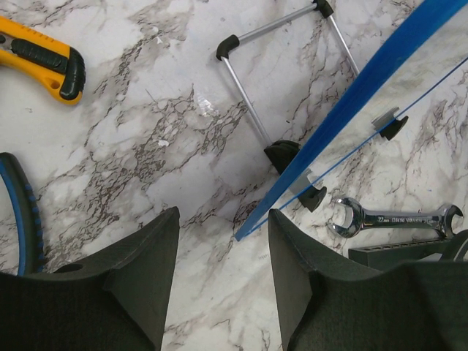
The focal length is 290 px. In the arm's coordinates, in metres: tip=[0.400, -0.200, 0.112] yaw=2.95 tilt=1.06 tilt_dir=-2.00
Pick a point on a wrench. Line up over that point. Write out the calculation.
Wrench: pixel (395, 219)
Spot straight below the gripper: (183, 216)
Gap right in the image ≈ 0.241 m
Gap up in the image ≈ -0.003 m
Image right, in the arm's axes = (cos(yaw), sin(yaw)) = (cos(2.95), sin(2.95)) = (-0.982, 0.190)
Image up, in the arm's axes = (-sin(yaw), cos(yaw)) = (-0.190, -0.982)
Move = gap right · image right + gap up · image up = 0.241 · (-0.982, 0.190) + (-0.003) · (-0.190, -0.982) = (-0.236, 0.049) m
New position = tip + move = (0.400, -0.200) + (-0.236, 0.049) = (0.164, -0.151) m
Distance to move = √((-0.236)² + 0.049²) = 0.241 m
Lined up before moving (within 0.02 m)? 0.241 ≥ 0.02, so no
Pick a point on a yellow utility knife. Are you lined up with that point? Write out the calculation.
Yellow utility knife: pixel (43, 62)
Spot straight below the gripper: (183, 216)
Gap right in the image ≈ -0.101 m
Gap up in the image ≈ 0.099 m
Image right, in the arm's axes = (cos(yaw), sin(yaw)) = (cos(2.95), sin(2.95)) = (-0.982, 0.190)
Image up, in the arm's axes = (-sin(yaw), cos(yaw)) = (-0.190, -0.982)
Move = gap right · image right + gap up · image up = -0.101 · (-0.982, 0.190) + 0.099 · (-0.190, -0.982) = (0.080, -0.116) m
New position = tip + move = (0.400, -0.200) + (0.080, -0.116) = (0.480, -0.316) m
Distance to move = √(0.080² + (-0.116)²) = 0.141 m
Lined up (within 0.02 m)? 0.141 ≥ 0.02, so no
